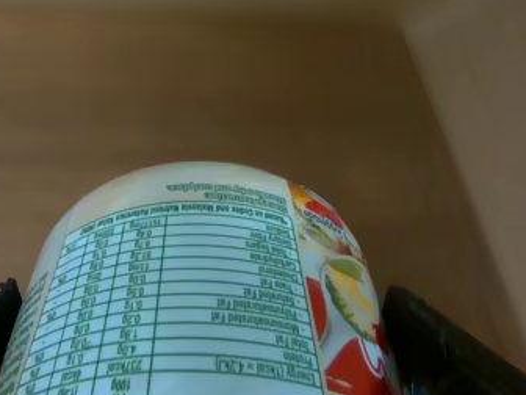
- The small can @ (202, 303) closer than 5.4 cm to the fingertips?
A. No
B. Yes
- B
